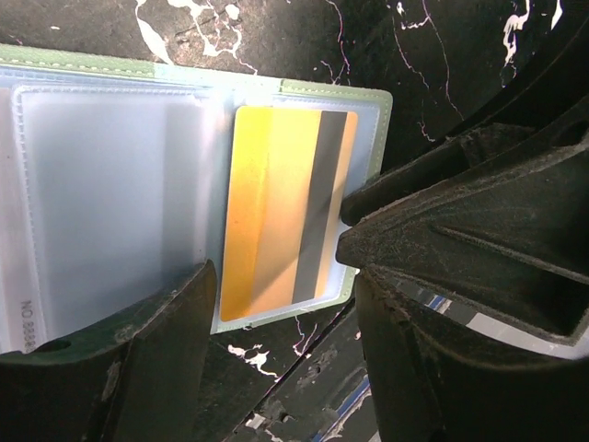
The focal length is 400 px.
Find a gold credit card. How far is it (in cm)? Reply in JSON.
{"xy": [291, 142], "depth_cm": 14.8}
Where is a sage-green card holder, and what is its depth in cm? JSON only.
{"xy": [69, 146], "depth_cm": 11.4}
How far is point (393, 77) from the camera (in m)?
0.170
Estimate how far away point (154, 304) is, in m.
0.102
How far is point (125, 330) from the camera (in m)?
0.085
